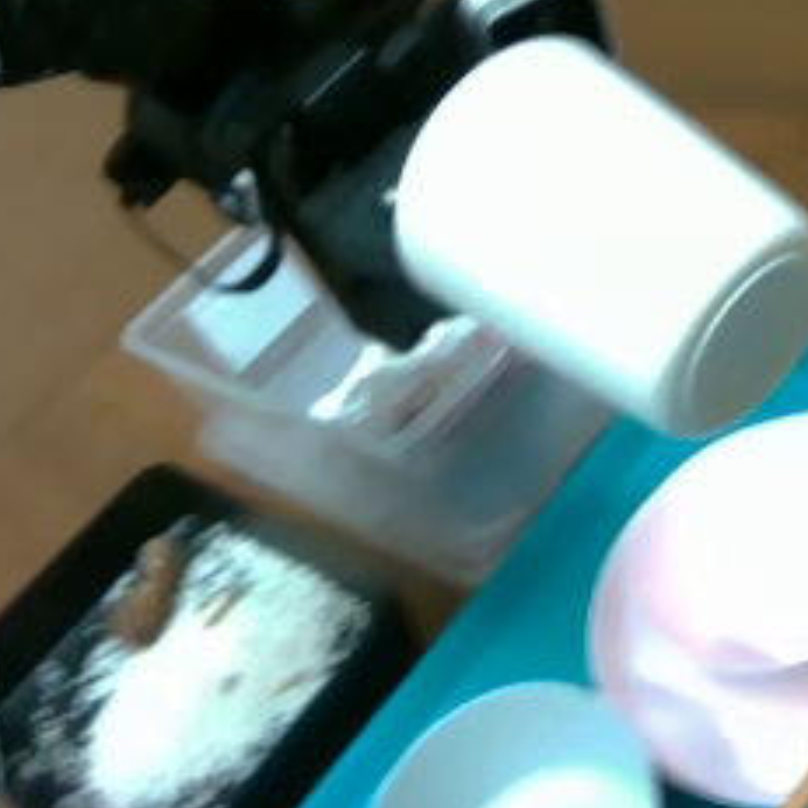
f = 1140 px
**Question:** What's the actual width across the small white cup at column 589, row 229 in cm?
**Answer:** Approx. 6.3 cm.

